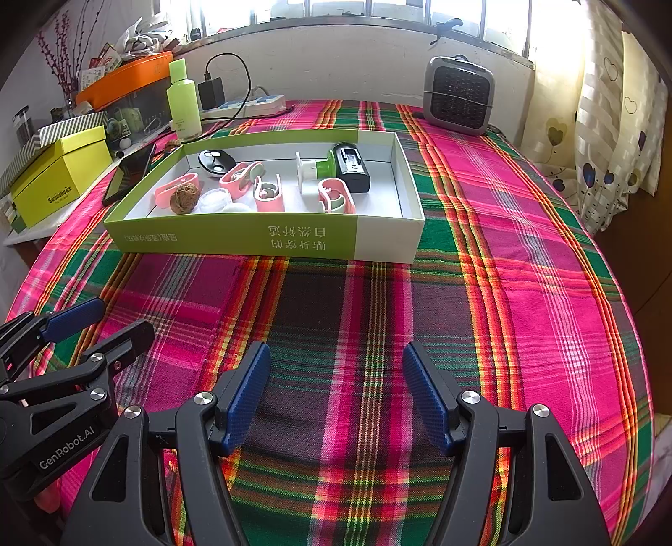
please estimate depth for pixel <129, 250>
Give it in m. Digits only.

0.168

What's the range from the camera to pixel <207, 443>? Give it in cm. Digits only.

5.4

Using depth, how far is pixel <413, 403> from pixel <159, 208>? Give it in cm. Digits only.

26.7

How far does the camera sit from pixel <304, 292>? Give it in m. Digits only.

0.148

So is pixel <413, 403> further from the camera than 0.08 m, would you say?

Yes

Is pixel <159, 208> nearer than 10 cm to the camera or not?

No

